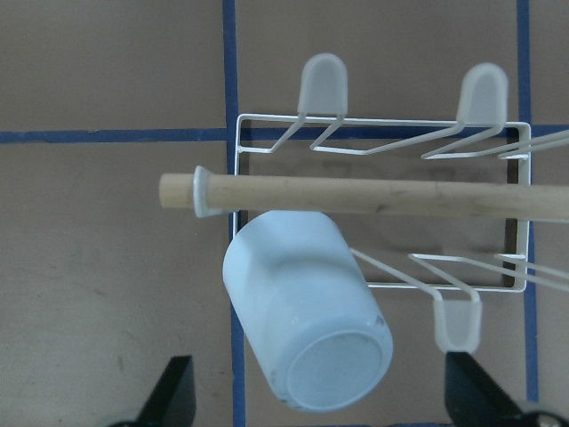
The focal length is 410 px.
does the gripper's pointing line pass within 40 mm of the wooden dowel seen at x=228, y=191
[a] No
[b] Yes
Answer: [a]
Estimate how far from the lens the wooden dowel seen at x=228, y=191 is.
[a] 156 mm
[b] 260 mm
[c] 436 mm
Answer: [a]
